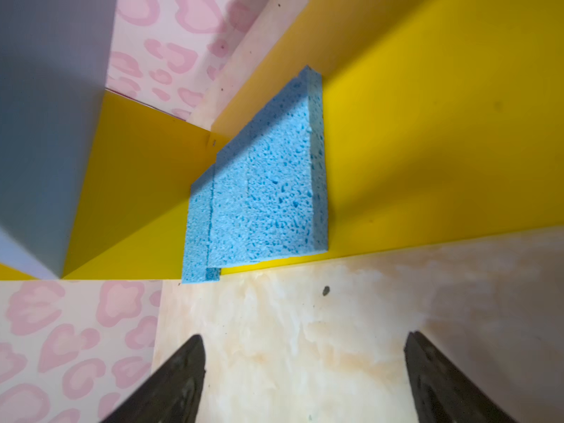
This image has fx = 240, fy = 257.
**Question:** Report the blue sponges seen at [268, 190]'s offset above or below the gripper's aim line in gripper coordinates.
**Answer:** The gripper should go 0.9 inches up.

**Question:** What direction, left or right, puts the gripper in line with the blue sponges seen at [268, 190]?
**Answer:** It's left for the blue sponges seen at [268, 190].

